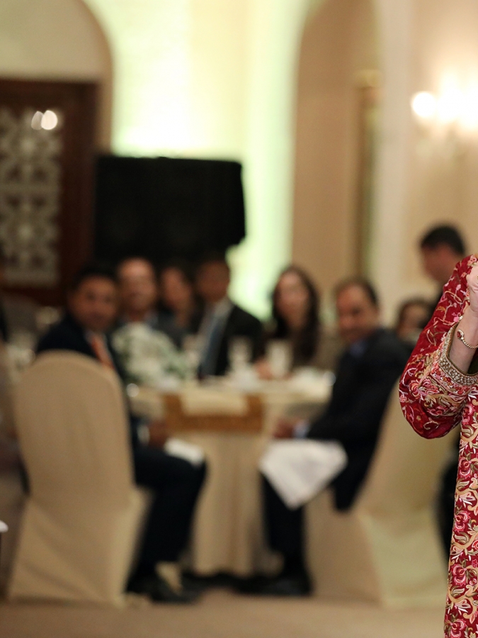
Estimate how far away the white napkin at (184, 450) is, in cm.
943.8
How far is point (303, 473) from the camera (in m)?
9.279
